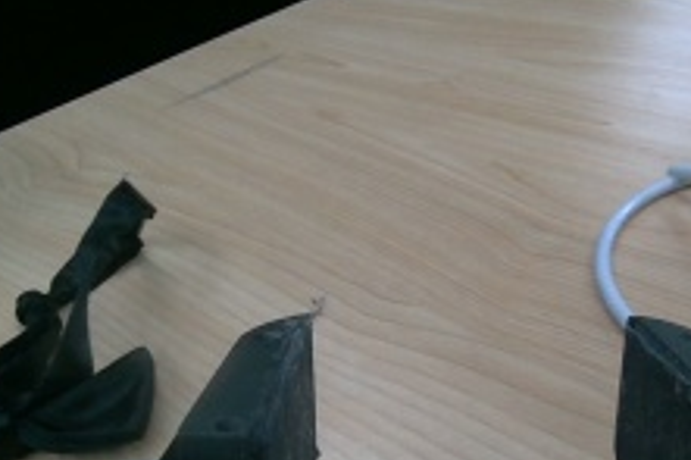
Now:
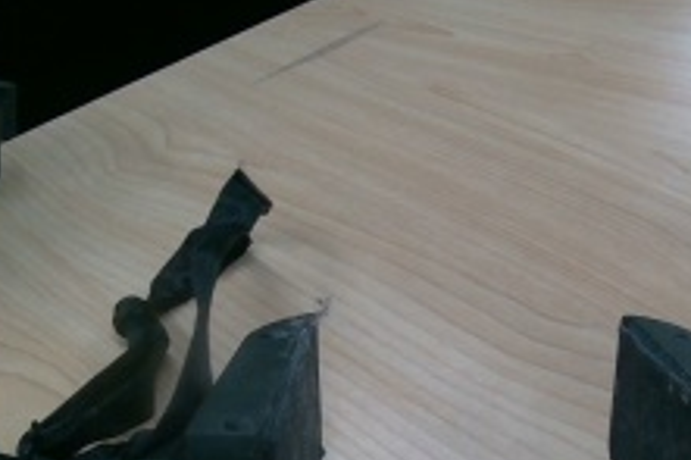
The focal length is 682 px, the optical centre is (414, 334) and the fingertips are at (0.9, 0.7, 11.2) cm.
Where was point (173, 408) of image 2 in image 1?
[50, 374]
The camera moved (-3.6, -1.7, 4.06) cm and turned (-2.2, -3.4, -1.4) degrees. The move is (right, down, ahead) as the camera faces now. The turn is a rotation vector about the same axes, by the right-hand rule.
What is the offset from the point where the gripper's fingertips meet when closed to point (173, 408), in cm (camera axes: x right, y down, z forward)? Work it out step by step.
In image 1: (50, 374)
Lens distortion: small
With the camera's turn undone = (50, 374) rotated by (2.2, 3.4, 1.4) degrees = (100, 339)
Disparity in x = 100 - 173 = -73 px
Pixels from centre = 100 - 414 = -314 px
Depth = (focal length · move right - pixels from centre · move ahead) / disparity = (682 · (-3.6) - (-314) · 4.06) / (-73) = (-2455.2 - (-1274.84)) / (-73) = -1180.36 / (-73) = 16.2 cm
Right of the camera = (x - centre x) · depth / focal length = (173 - 414) · 16.2 / 682 = -5.7 cm
Down from the camera = (y - centre y) · depth / focal length = (408 - 334) · 16.2 / 682 = 1.8 cm
Offset = (right, down, depth) - fingertips = (-5.7, 1.8, 16.2) - (0.9, 0.7, 11.2) = (-6.6, 1.1, 5.0) cm
If I closed now, would that point be between the fingertips? no
